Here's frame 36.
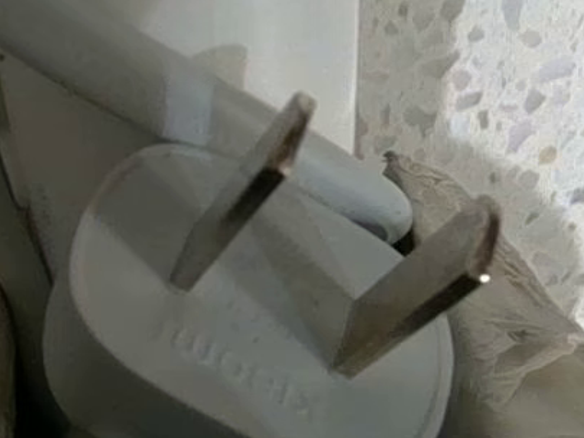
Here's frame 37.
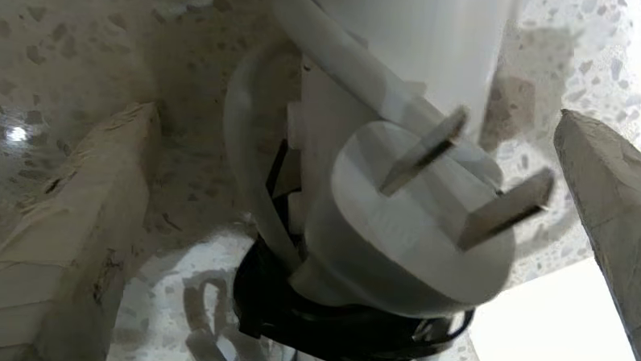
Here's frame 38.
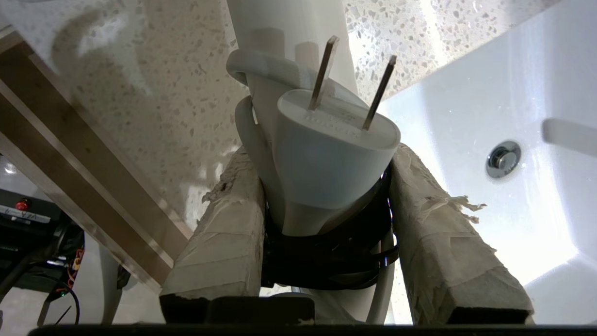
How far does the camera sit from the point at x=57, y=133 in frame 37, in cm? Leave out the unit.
13.5
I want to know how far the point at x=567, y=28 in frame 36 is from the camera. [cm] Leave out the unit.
14.9
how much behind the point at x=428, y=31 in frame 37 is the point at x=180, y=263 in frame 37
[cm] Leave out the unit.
7.5
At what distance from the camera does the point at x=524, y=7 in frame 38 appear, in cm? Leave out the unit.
23.1
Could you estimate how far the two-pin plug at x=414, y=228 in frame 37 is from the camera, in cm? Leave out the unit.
7.9
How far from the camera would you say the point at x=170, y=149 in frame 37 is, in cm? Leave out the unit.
14.1
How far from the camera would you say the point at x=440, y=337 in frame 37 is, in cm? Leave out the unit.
12.4
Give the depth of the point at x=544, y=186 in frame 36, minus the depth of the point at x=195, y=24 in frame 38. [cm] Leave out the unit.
-2.7
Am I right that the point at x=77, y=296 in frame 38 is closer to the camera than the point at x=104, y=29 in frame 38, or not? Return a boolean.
false
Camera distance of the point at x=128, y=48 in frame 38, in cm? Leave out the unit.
18.6
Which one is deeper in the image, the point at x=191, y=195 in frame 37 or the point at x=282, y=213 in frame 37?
point at x=191, y=195 in frame 37
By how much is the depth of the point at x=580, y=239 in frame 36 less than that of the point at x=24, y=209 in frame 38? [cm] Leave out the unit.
59.8
